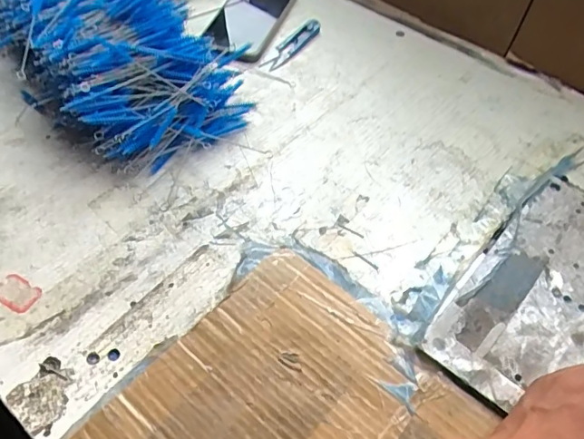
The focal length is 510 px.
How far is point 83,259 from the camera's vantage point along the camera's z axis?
0.413 metres

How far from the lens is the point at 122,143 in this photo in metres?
0.451

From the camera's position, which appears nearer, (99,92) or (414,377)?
(414,377)

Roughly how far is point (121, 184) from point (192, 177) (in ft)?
0.210

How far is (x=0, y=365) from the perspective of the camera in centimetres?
35.8

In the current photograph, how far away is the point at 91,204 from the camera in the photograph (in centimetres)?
44.4

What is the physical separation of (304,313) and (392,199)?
14.6cm

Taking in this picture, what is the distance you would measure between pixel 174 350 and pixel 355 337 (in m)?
0.131

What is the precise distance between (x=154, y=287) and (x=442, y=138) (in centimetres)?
31.8

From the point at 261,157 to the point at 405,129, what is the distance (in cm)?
15.4

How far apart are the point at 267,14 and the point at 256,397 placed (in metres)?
0.484

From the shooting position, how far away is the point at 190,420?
0.337 m

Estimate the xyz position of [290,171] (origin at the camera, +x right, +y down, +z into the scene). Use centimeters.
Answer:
(-0.1, -4.5, 47.8)

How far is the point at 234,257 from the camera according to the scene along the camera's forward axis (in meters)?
0.418

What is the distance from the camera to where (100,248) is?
0.420 m

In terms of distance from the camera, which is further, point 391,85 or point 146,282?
point 391,85

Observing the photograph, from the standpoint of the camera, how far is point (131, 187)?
456 mm

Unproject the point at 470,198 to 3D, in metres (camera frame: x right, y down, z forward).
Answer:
(0.164, -0.020, 0.466)

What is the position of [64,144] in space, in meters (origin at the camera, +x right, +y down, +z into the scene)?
(-0.219, -0.072, 0.490)

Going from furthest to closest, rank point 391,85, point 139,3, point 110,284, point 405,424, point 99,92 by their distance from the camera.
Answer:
point 391,85, point 139,3, point 99,92, point 110,284, point 405,424

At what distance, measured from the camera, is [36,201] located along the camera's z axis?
0.447 metres

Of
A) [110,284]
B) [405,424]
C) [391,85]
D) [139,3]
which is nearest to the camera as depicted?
[405,424]

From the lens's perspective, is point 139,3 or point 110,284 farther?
point 139,3
